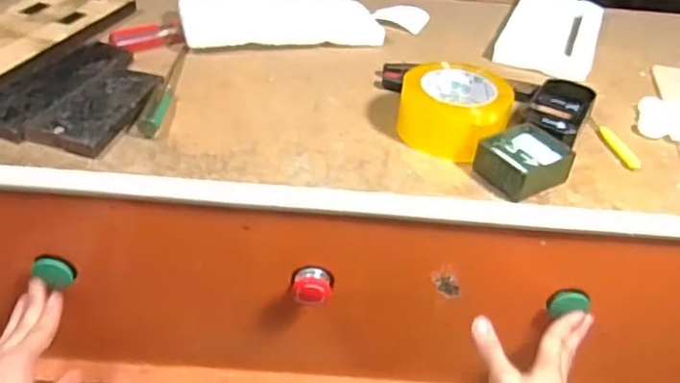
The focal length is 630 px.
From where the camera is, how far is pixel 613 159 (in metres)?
0.675

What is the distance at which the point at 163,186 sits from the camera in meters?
0.589

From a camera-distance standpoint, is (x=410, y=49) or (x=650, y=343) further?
(x=410, y=49)

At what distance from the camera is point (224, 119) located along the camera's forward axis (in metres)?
0.676

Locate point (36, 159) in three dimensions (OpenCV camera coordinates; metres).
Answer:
(-0.287, -0.031, 0.601)

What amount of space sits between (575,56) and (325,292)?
49.7 cm

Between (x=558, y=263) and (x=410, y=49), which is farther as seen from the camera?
(x=410, y=49)

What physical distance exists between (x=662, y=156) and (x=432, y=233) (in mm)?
283

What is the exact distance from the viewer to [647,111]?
0.754 m

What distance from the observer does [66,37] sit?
2.486 feet

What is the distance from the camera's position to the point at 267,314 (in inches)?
26.34

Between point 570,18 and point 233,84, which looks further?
point 570,18

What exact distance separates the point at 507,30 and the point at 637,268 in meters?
0.413

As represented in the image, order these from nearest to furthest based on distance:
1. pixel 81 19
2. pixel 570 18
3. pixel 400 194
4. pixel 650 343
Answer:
1. pixel 400 194
2. pixel 650 343
3. pixel 81 19
4. pixel 570 18

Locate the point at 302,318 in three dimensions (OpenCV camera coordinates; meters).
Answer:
(-0.040, 0.134, 0.674)

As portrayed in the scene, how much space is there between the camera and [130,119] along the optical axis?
644mm

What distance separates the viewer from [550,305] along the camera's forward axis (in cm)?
64.8

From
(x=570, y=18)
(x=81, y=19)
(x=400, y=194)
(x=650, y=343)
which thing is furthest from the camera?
(x=570, y=18)

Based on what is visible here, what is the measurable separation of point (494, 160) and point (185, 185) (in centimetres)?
29.3

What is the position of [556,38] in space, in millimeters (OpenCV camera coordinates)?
(305, -216, 894)

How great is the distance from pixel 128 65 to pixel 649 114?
0.620m

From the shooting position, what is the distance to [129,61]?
0.756m

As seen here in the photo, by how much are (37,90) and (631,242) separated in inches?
24.28
